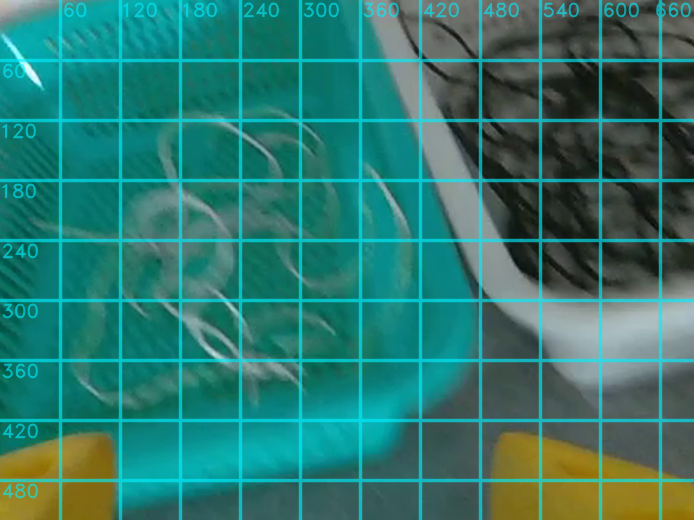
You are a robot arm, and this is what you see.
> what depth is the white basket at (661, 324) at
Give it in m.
In camera coordinates, the white basket at (661, 324) has a depth of 0.212 metres.
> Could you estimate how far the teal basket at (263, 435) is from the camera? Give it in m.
From where the picture was taken, the teal basket at (263, 435) is about 0.209 metres away.
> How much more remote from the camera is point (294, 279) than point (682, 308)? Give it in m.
In this image, point (294, 279) is behind point (682, 308) by roughly 0.168 metres.
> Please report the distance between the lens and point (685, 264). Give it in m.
Measured from the camera, point (685, 264) is 0.337 metres away.
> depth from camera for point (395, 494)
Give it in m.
Point (395, 494) lies at roughly 0.298 metres from the camera.
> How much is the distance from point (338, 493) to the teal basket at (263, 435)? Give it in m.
The distance from point (338, 493) to the teal basket at (263, 435) is 0.108 metres.
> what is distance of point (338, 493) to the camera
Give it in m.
Relative to the camera, point (338, 493) sits at a depth of 0.303 metres.
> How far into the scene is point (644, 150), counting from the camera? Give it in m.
The range from the camera to point (644, 150) is 0.387 metres.
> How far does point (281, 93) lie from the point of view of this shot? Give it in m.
The camera is separated from point (281, 93) by 0.486 metres.
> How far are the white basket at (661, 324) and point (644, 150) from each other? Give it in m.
The distance of the white basket at (661, 324) from point (644, 150) is about 0.205 metres.
